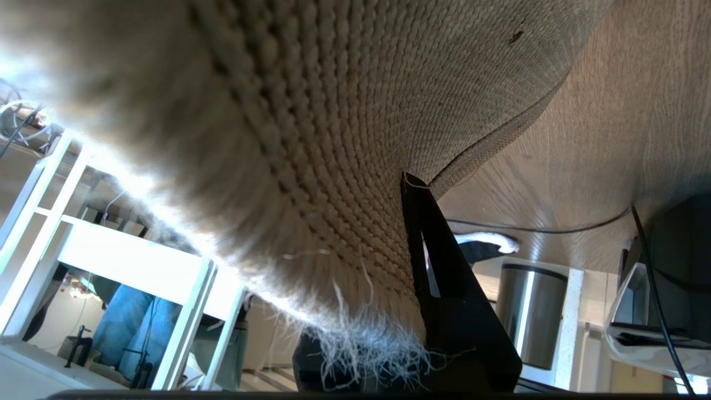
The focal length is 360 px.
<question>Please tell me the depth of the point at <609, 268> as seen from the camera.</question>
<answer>Its depth is about 976 millimeters.</answer>
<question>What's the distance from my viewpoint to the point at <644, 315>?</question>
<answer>Around 509 millimeters.</answer>
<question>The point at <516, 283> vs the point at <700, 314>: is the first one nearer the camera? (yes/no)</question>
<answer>no</answer>
